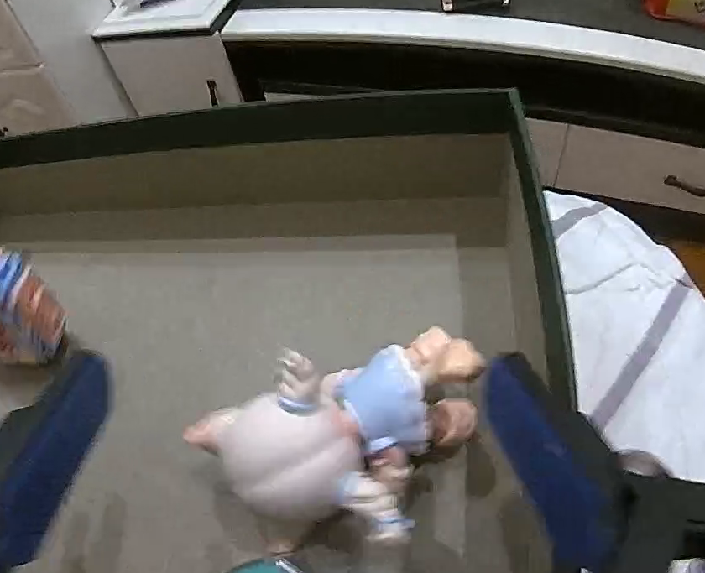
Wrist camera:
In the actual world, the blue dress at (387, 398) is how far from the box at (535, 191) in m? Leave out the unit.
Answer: 0.073
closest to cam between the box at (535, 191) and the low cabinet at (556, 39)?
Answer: box
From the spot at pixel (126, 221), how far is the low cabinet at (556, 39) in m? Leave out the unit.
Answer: 0.764
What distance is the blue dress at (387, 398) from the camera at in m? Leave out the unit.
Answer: 0.141
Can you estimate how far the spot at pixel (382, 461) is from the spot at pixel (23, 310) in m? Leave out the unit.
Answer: 0.138
